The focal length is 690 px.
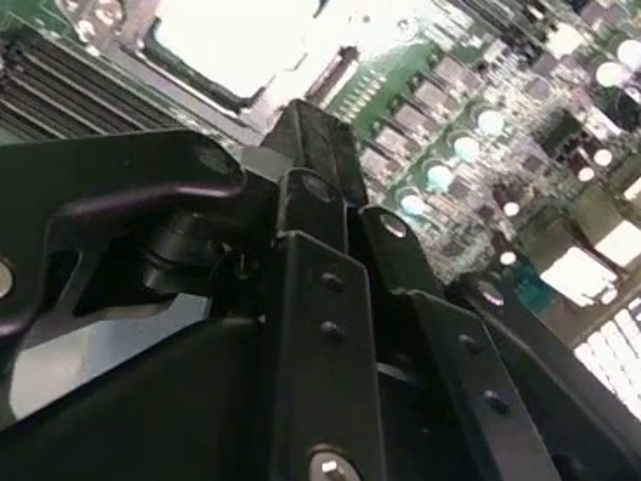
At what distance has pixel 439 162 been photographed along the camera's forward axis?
25.5 centimetres

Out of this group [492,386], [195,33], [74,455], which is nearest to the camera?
[74,455]

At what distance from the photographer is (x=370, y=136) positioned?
0.251 meters

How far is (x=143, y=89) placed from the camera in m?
0.236

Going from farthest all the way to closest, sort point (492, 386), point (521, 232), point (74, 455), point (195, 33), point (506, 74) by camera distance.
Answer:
point (521, 232)
point (506, 74)
point (195, 33)
point (492, 386)
point (74, 455)

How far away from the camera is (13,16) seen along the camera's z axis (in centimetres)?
21.8

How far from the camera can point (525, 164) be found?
26.3 centimetres

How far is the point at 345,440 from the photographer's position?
7.0 cm

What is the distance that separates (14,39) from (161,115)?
0.182 ft

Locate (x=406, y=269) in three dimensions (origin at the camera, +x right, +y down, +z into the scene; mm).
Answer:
(14, 4, 115)

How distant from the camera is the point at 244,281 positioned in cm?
10.8

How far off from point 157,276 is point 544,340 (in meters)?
0.062

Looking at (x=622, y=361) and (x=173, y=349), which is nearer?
(x=173, y=349)

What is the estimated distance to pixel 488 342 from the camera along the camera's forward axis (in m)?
0.099

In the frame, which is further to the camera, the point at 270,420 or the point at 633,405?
the point at 633,405

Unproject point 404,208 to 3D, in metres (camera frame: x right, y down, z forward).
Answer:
(0.031, -0.013, 0.264)

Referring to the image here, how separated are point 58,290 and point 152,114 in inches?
6.27

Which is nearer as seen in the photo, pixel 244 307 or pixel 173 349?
pixel 173 349

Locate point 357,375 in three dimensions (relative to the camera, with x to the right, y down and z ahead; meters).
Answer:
(0.004, 0.015, 0.080)

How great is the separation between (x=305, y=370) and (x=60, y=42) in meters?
0.191

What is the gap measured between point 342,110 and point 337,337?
0.171 m

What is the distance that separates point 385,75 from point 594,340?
0.397 feet

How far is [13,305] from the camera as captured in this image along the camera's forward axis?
6.8 cm
